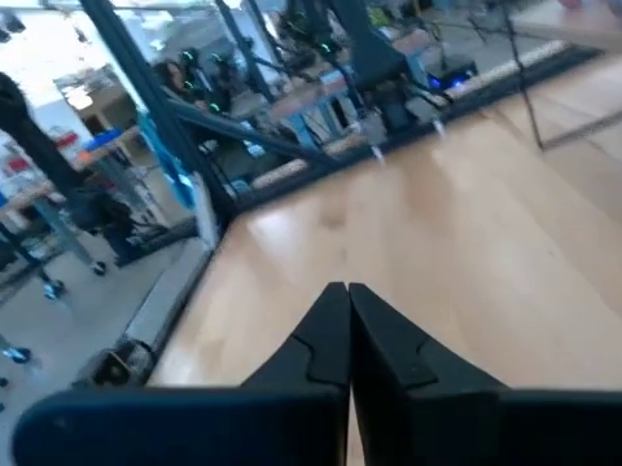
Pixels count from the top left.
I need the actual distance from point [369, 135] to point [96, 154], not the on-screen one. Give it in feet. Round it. roughly 14 ft
